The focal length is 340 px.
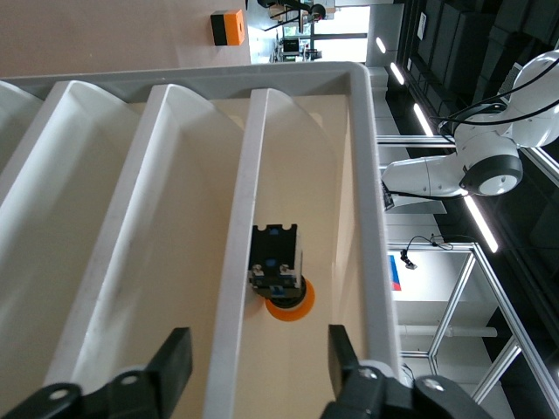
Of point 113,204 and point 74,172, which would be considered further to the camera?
point 74,172

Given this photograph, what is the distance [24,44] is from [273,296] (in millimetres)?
308

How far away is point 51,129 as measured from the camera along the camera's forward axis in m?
0.21

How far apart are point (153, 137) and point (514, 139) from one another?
2.083 ft

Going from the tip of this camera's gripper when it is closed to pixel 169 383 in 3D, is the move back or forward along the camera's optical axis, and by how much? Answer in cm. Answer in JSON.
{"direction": "back", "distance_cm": 3.7}

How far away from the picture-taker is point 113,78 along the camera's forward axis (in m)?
0.24

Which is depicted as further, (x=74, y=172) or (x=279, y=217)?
(x=279, y=217)

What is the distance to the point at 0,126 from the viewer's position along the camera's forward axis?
0.797 ft

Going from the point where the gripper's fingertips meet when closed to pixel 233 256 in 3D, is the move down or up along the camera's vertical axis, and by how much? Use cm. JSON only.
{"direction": "up", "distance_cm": 4.1}

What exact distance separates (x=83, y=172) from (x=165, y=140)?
0.230 feet

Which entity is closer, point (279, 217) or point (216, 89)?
point (216, 89)

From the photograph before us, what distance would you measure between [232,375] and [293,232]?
9.2 centimetres

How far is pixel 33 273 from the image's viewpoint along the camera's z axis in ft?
0.64

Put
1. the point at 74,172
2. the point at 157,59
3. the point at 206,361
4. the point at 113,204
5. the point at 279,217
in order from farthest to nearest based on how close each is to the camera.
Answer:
the point at 157,59, the point at 279,217, the point at 206,361, the point at 74,172, the point at 113,204

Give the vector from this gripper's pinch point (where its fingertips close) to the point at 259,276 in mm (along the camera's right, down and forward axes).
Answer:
(-3, -25, 39)

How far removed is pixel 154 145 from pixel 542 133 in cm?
63.5

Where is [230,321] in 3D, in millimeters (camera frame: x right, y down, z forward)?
(-24, 50, 154)

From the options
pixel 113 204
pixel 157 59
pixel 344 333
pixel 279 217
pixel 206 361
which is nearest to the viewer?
pixel 344 333

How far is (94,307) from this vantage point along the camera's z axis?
0.15 metres

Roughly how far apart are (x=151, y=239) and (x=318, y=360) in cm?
19.5

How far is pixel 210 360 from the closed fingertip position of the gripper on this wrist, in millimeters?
27

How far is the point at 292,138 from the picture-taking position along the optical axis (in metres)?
0.25

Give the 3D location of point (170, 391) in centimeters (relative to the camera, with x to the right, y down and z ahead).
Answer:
(-4.2, 6.8, 12.8)

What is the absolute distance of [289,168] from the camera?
27.2 cm

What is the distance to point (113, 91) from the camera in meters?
0.24

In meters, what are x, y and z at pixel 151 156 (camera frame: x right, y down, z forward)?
(-0.078, -0.034, 0.201)

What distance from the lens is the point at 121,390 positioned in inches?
4.17
